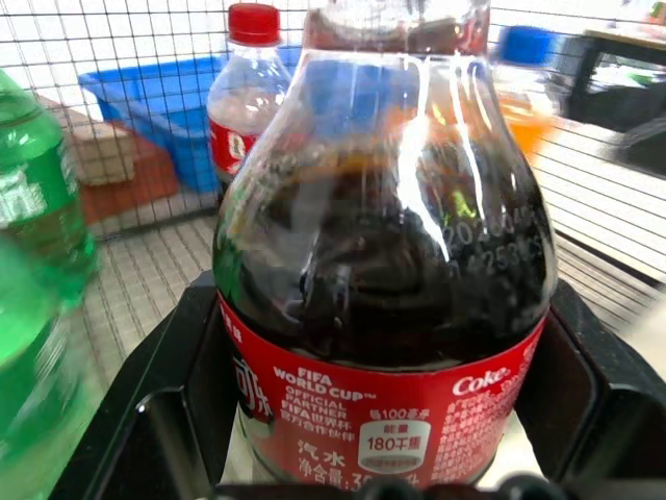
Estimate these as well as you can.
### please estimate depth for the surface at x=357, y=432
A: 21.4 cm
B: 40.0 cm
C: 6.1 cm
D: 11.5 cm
C

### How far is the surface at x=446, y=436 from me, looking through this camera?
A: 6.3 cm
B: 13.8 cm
A

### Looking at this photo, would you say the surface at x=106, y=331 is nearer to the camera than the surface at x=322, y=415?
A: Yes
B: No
B

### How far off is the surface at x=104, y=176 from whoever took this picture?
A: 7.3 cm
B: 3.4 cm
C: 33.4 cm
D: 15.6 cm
C

